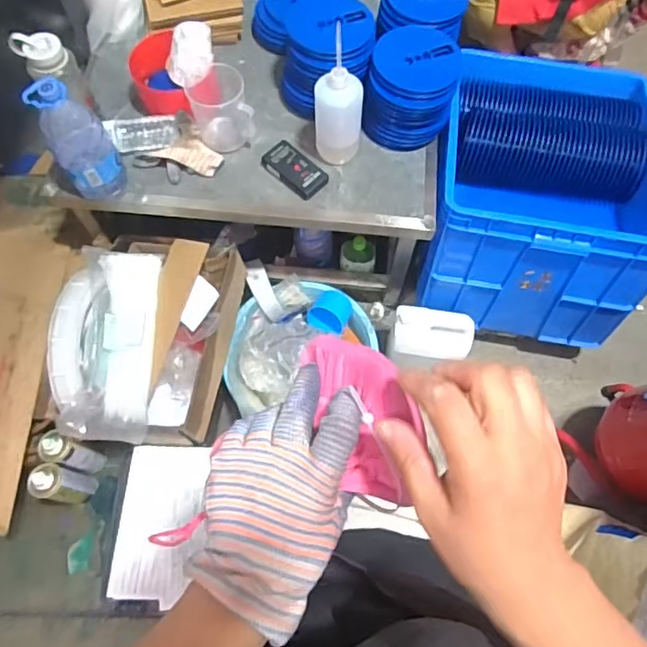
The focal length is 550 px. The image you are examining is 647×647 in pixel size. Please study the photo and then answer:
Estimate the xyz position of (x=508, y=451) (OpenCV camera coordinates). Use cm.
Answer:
(9.3, 6.4, 27.4)

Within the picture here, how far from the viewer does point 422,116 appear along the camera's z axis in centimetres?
109.7

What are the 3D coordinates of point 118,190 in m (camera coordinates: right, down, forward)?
(-0.402, -0.261, 1.080)

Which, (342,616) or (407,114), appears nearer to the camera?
(342,616)

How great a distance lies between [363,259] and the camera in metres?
1.303

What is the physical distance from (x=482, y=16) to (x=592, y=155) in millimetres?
458

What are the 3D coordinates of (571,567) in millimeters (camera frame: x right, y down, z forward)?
(131, 128, 290)

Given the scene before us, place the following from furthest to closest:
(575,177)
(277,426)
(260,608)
(575,177) > (277,426) > (260,608)

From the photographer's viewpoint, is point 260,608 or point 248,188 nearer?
point 260,608

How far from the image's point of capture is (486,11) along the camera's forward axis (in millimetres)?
1332

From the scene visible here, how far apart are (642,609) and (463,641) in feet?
2.375

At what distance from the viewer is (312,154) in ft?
3.679

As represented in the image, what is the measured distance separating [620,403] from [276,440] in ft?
3.366

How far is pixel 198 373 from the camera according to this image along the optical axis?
44.10 inches

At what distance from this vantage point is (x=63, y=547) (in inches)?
45.76

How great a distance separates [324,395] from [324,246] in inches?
39.46

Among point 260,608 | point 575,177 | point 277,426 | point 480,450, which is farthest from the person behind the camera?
point 575,177

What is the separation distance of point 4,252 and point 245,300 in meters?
0.547

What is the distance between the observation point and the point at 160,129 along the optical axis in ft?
3.567

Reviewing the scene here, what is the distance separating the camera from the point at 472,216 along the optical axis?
1.015 m

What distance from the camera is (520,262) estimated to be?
3.659 ft

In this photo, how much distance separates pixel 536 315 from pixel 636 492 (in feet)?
1.352

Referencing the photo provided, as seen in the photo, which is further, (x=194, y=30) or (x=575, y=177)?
(x=575, y=177)
